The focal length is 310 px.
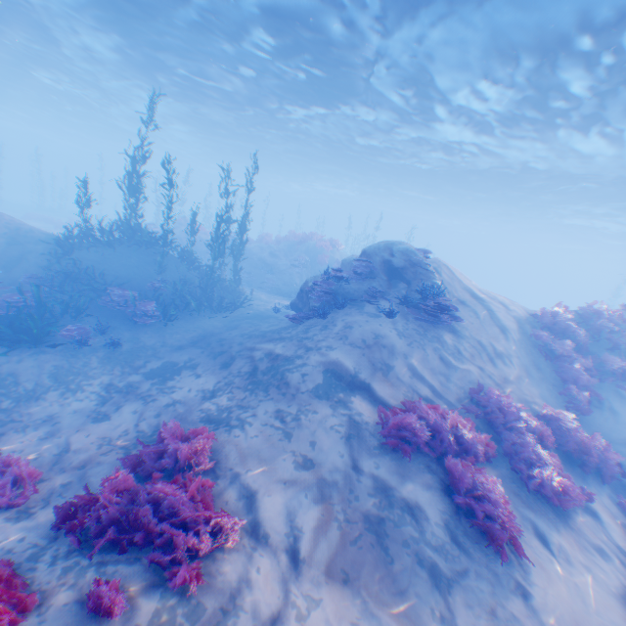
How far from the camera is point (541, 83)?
13.7 metres

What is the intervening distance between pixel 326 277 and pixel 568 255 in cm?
9034

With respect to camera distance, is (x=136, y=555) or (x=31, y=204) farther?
(x=31, y=204)

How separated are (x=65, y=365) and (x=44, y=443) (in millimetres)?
3331

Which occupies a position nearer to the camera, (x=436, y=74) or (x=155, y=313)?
(x=155, y=313)

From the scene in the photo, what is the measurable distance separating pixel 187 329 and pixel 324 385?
22.6ft

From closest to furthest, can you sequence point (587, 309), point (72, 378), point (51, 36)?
point (72, 378) → point (587, 309) → point (51, 36)

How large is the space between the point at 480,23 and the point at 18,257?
1992cm

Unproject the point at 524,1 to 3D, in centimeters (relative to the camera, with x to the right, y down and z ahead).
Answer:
(668, -982, 987)

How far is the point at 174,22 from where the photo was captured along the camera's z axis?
15.1 meters

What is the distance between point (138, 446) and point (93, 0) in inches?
802

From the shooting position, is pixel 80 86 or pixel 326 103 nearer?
pixel 326 103

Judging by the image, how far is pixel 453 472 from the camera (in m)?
5.73

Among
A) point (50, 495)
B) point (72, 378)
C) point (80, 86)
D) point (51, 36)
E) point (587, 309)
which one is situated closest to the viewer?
point (50, 495)

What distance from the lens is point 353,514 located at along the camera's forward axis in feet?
17.2

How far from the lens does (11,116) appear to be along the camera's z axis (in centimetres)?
5116

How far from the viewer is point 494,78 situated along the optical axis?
14062mm

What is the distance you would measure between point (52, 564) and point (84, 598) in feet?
3.06

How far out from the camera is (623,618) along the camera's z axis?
503 cm

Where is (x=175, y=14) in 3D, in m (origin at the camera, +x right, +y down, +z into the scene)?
(-6.33, -13.75, 14.41)

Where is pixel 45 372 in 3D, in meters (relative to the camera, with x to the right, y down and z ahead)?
(-7.97, 1.76, 9.32)

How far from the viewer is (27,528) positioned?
4.66 m

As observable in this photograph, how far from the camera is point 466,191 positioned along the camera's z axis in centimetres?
3525
